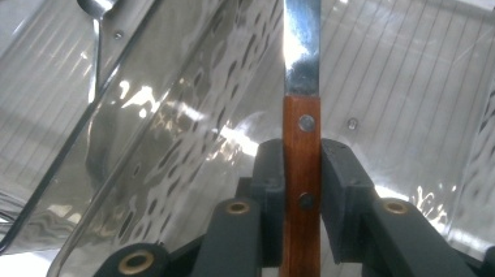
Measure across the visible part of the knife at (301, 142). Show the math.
Physical span ≈ 1.1 cm
Edges: (283, 142), (319, 143)
Apparent span = √((319 - 283)² + (143 - 142)²) = 36 px
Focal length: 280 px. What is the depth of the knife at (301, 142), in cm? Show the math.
Depth = focal length × physical span / apparent span = 280 × 1.1 / 36 = 8.6 cm
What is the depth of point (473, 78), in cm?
19.2
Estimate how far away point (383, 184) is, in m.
0.173
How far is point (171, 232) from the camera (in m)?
0.168
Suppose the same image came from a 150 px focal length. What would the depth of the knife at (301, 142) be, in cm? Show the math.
Depth = focal length × physical span / apparent span = 150 × 1.1 / 36 = 4.6 cm
